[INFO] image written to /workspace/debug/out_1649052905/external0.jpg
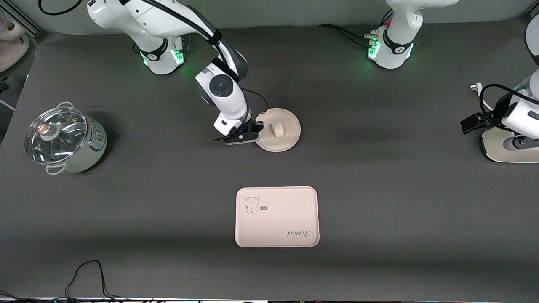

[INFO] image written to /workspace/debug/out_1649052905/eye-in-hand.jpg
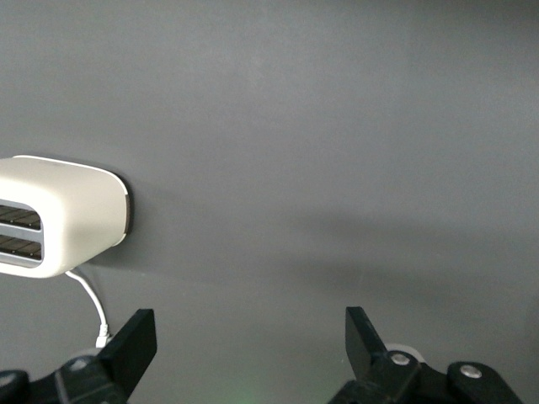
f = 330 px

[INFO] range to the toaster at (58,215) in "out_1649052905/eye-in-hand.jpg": 39.7 cm
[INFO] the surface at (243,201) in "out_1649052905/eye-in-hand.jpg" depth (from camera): 53.3 cm
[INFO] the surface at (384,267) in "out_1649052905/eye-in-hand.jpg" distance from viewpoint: 53.0 cm
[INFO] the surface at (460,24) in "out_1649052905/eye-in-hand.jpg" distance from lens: 43.9 cm
